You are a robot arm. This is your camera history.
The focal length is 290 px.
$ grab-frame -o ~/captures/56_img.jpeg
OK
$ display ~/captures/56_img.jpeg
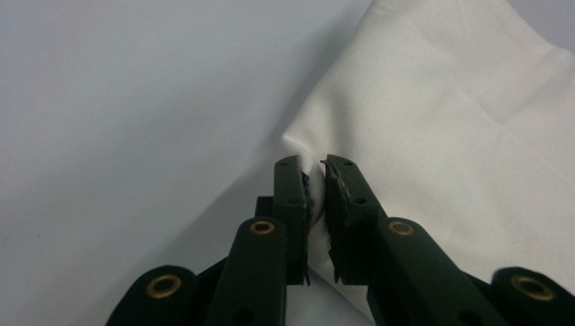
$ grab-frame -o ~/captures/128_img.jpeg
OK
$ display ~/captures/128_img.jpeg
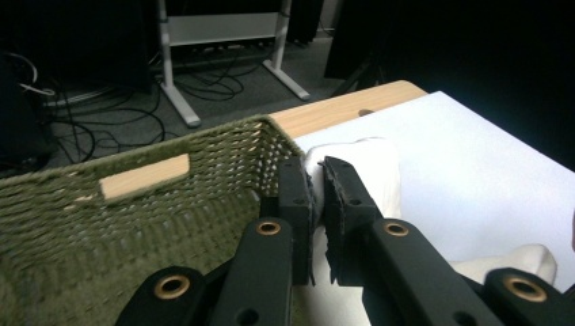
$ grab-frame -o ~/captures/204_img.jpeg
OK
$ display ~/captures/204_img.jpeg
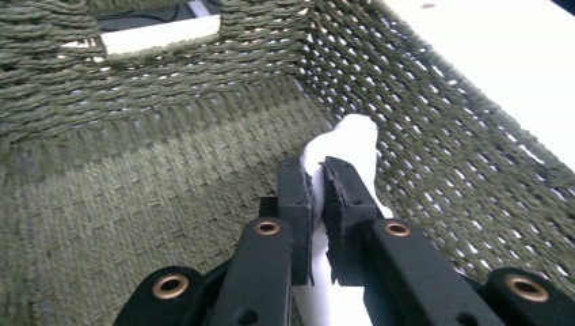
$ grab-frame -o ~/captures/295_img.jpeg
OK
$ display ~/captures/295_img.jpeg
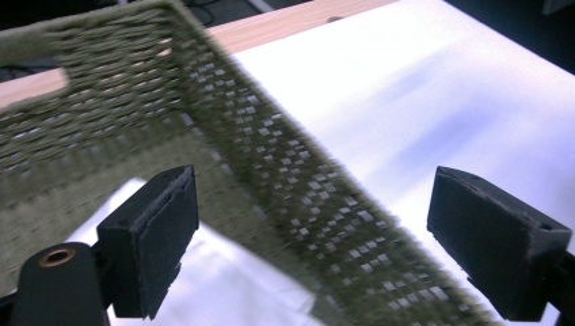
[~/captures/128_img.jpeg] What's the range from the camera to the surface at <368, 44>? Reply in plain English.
Estimated at 175.3 cm.
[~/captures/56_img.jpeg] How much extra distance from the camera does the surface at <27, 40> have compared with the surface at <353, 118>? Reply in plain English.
The gap is 4.9 cm.
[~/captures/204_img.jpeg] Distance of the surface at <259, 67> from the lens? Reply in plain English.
I'd estimate 27.9 cm.
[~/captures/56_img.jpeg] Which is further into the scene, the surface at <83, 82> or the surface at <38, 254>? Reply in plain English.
My answer is the surface at <83, 82>.
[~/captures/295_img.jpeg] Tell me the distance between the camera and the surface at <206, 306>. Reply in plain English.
That's 21.0 cm.
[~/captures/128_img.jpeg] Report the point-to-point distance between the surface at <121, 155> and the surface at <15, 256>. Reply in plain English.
Somewhere around 13.0 cm.
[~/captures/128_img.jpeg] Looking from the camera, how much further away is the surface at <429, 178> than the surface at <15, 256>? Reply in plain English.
The surface at <429, 178> sits 23.0 cm further back.
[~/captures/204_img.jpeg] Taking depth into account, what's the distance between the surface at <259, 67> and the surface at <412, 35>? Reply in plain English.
Around 14.1 cm, point to point.
